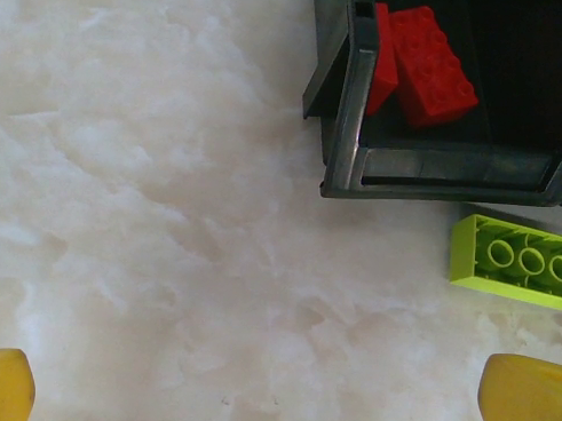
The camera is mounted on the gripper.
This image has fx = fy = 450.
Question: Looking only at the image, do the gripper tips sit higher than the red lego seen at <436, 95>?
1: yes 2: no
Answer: 2

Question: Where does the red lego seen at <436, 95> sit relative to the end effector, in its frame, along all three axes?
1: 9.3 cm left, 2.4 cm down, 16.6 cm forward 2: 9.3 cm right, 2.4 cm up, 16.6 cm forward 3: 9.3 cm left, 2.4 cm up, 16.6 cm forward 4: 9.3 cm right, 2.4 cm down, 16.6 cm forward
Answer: 2

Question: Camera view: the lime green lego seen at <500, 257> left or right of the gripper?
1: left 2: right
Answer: 2

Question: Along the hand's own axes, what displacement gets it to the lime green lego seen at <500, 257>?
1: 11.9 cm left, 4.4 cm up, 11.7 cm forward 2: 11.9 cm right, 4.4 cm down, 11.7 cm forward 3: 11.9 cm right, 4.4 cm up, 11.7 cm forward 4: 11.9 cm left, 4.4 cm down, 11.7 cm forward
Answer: 2

